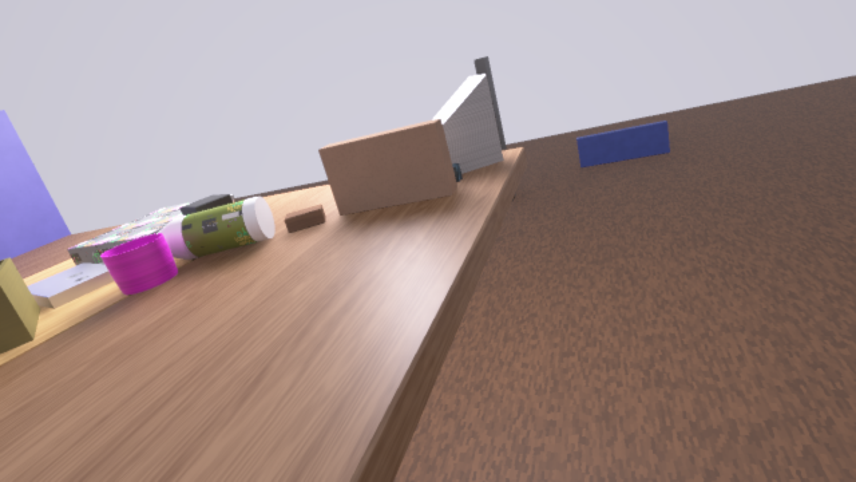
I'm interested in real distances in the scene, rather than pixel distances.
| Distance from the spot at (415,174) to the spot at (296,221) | 6.1 inches |
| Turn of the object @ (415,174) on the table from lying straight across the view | 15 degrees |
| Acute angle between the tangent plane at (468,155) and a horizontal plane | 90 degrees |
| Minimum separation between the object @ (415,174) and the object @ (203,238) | 3.1 inches |
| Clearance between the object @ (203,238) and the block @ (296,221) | 0.6 inches |
